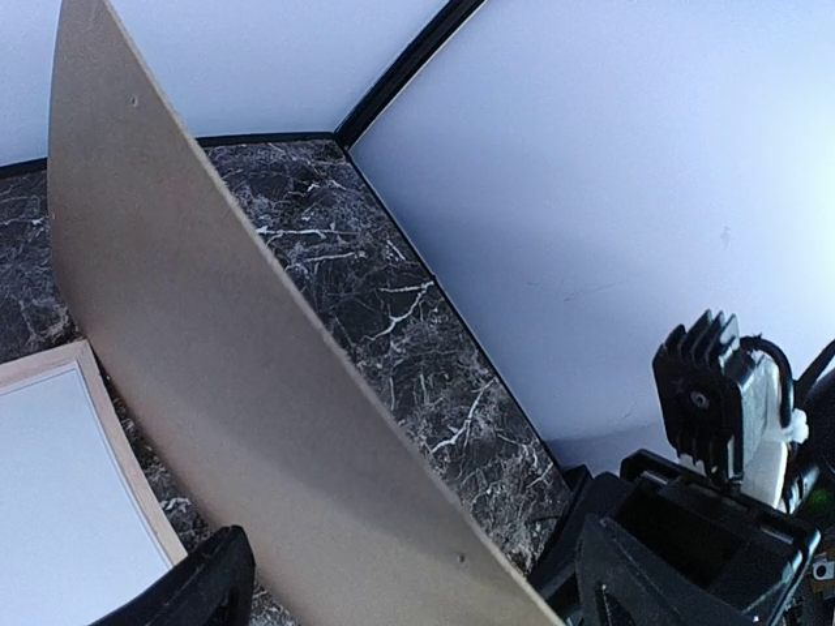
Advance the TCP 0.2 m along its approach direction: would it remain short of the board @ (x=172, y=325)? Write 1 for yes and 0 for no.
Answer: 0
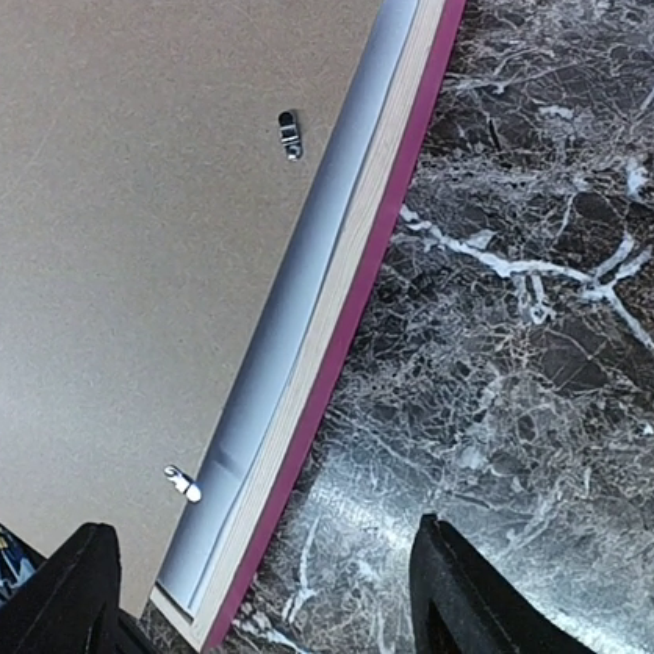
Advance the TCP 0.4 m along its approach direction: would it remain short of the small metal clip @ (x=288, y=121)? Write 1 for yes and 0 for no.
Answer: 0
